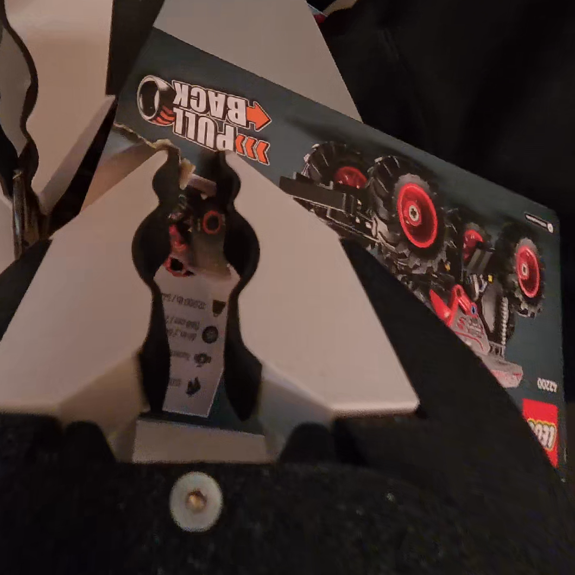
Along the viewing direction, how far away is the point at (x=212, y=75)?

154 mm

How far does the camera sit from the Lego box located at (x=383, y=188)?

204 mm

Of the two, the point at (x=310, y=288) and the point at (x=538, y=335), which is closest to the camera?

the point at (x=310, y=288)

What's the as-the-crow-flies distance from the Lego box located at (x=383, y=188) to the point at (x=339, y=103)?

147 mm

